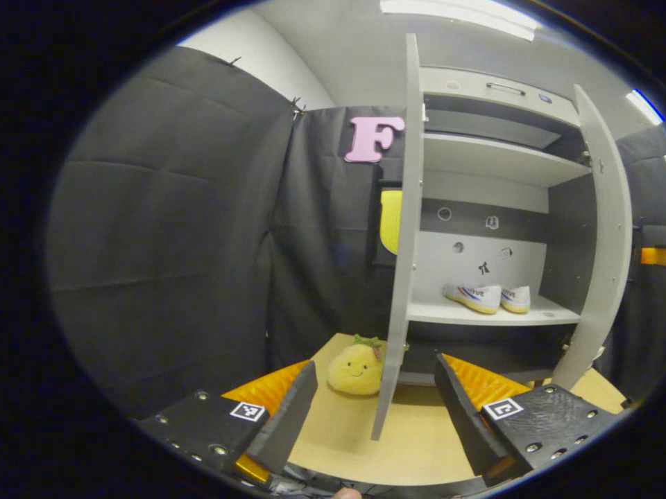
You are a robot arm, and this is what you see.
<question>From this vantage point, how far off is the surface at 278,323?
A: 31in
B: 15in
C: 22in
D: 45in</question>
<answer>D</answer>
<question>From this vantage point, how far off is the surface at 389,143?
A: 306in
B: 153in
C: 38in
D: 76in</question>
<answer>C</answer>
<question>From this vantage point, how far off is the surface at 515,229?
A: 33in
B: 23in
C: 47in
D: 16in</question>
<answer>B</answer>
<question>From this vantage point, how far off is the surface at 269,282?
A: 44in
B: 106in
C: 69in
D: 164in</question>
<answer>A</answer>
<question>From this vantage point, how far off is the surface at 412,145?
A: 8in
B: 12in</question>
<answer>A</answer>
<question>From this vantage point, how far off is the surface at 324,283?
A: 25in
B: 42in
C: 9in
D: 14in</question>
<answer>B</answer>
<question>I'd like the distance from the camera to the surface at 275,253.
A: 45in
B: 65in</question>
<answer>A</answer>
